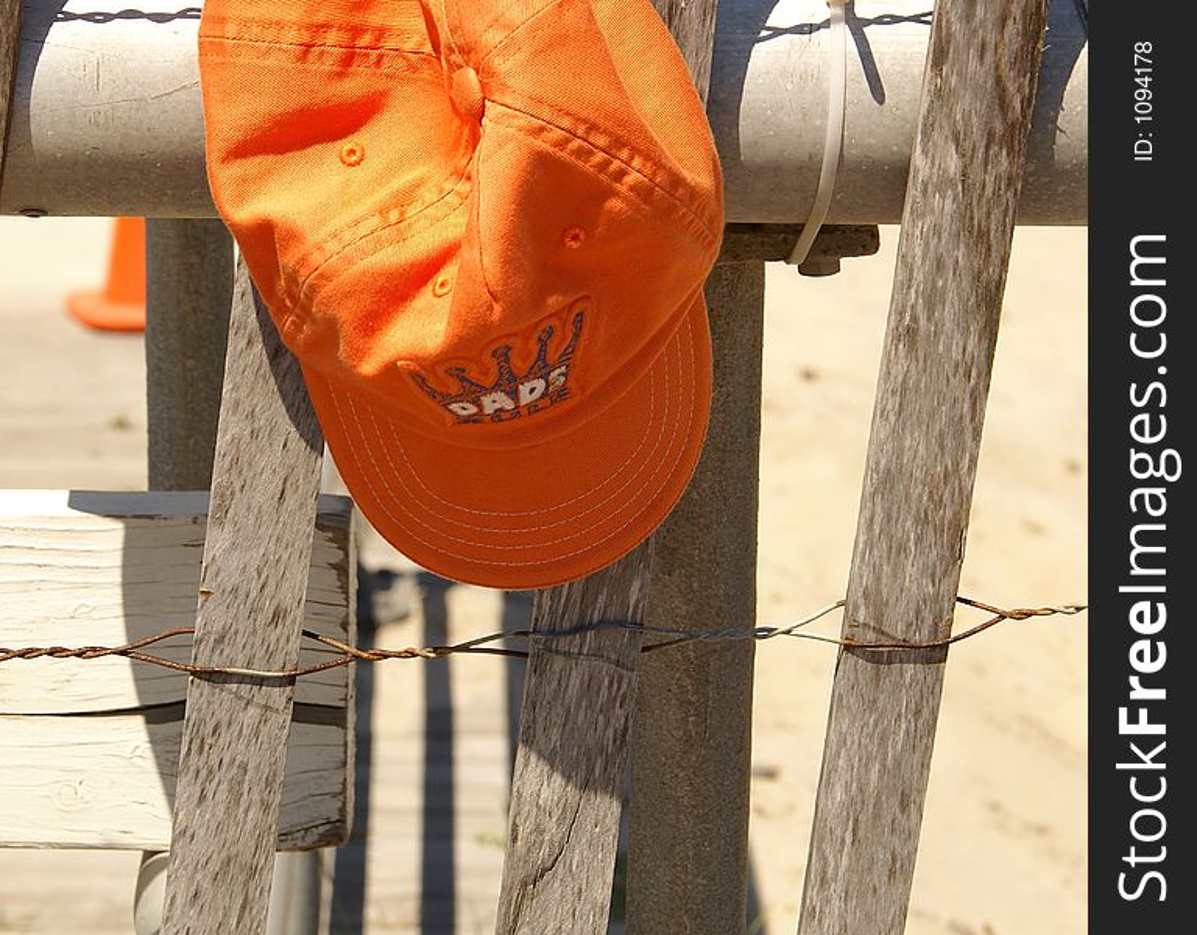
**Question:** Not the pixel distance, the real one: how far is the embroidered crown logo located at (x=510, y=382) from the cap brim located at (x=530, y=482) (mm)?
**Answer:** 73 mm

